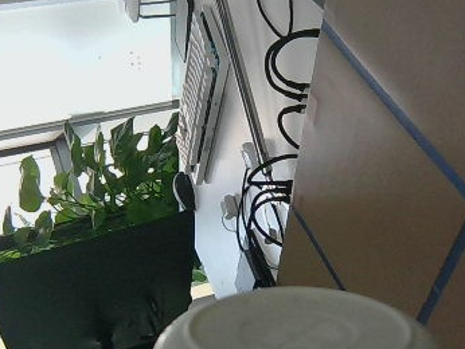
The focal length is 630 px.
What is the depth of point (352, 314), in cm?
14.3
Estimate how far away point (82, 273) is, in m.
0.927
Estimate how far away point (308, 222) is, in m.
0.700
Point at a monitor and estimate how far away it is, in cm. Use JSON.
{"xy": [82, 325], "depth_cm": 103.2}
